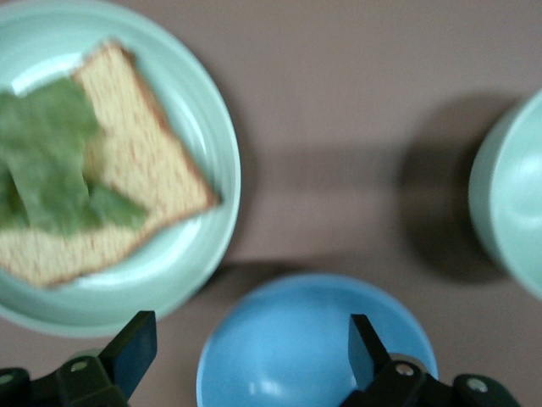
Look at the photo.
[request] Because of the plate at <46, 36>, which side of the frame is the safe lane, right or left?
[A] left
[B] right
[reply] [B]
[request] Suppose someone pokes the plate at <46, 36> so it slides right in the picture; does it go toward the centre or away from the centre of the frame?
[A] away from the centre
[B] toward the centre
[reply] [B]
